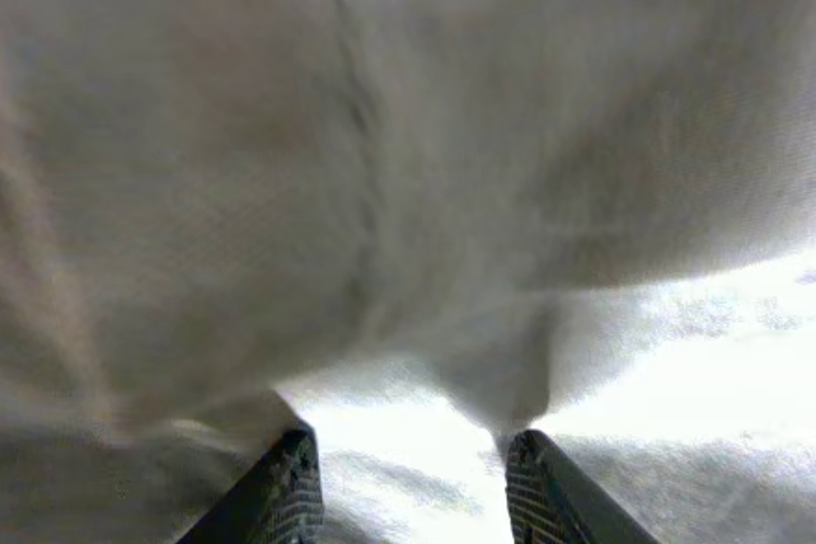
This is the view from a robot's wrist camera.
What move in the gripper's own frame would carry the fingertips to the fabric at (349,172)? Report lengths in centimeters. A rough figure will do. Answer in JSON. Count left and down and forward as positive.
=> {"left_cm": 1, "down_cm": -5, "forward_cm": 0}
